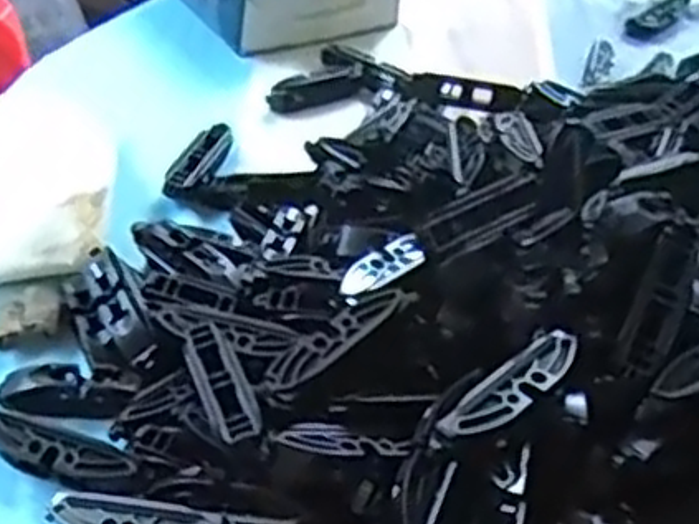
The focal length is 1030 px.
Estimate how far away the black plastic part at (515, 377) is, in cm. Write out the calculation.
Edges: (446, 438), (575, 337)
Actual size ≈ 6.1 cm
Size in pixels = sqrt((575 - 446)^2 + (438 - 337)^2) = 164 px
Depth = focal length * actual size / size in pixels = 1030 * 6.1 / 164 = 38.3 cm
